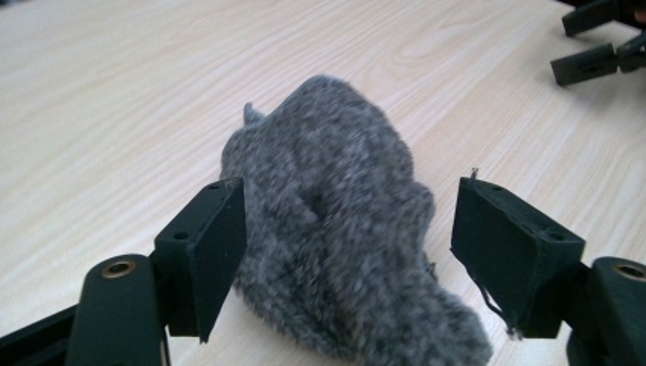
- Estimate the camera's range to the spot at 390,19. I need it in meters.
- 0.343 m from the camera.
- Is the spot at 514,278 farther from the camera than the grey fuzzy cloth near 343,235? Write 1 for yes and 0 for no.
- 0
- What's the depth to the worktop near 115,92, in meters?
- The depth is 0.270 m.
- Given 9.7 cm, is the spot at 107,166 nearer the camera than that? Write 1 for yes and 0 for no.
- 0
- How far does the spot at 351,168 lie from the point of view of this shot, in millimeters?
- Its depth is about 144 mm.
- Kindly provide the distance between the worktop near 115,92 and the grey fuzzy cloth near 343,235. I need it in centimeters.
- Looks like 24.3 cm.
